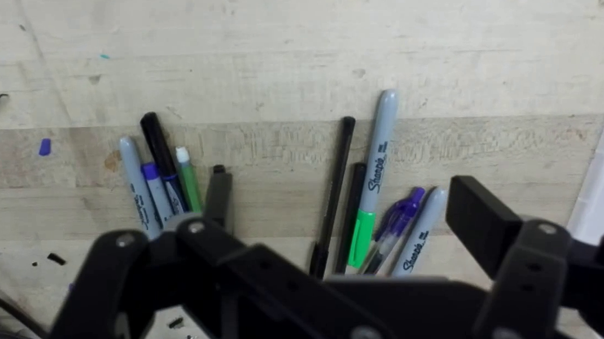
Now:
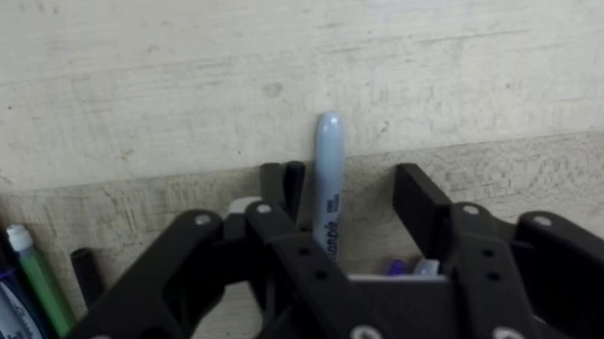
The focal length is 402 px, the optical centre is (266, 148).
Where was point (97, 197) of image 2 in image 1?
[235, 132]
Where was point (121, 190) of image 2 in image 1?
[251, 129]
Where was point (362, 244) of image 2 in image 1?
[399, 175]
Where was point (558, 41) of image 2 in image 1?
[538, 58]
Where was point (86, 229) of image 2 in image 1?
[223, 152]
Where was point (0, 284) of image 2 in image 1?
[166, 183]
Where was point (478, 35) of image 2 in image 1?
[490, 50]
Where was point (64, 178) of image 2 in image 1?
[216, 118]
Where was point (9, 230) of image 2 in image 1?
[177, 149]
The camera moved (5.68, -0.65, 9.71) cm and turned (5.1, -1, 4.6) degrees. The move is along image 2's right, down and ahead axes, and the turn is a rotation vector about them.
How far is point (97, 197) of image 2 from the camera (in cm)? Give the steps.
In image 1: (235, 132)
Lens distortion: small
Corrected for the turn = (235, 132) rotated by (-5.1, 1, -4.6) degrees = (242, 170)
Shift in x = 242 - 97 = 145 px
Pixels from centre = 242 - 266 = -24 px
Depth = (focal length · move right - pixels from centre · move ahead) / shift = (402 · 5.68 - (-24) · 9.71) / 145 = (2283.36 - (-233.04)) / 145 = 2516.4 / 145 = 17.4 cm
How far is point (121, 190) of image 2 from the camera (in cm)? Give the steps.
In image 1: (251, 129)
Lens distortion: small
Corrected for the turn = (251, 129) rotated by (-5.1, 1, -4.6) degrees = (258, 166)
Shift in x = 258 - 121 = 137 px
Pixels from centre = 258 - 266 = -8 px
Depth = (focal length · move right - pixels from centre · move ahead) / shift = (402 · 5.68 - (-8) · 9.71) / 137 = (2283.36 - (-77.68)) / 137 = 2361.04 / 137 = 17.2 cm
